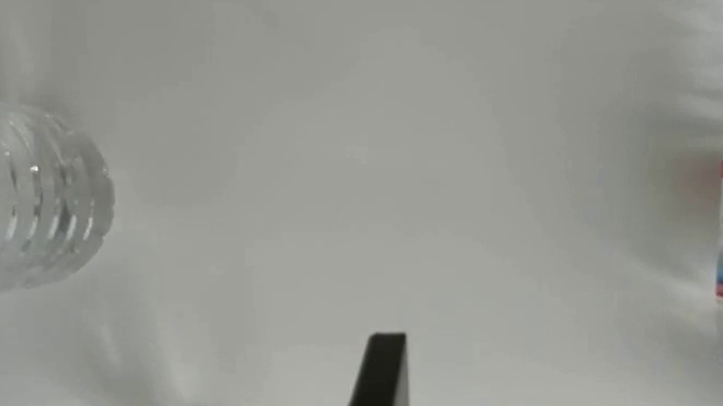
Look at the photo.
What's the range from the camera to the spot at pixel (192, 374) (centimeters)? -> I'd estimate 30.9 cm.
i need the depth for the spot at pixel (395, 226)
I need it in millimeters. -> Maybe 288 mm.
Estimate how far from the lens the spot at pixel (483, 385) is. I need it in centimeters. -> About 27.7 cm from the camera.
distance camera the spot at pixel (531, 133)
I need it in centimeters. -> Estimated at 27.6 cm.
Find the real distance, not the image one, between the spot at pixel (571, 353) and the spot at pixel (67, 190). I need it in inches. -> Roughly 7.1 in.
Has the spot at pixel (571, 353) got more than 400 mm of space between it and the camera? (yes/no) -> no
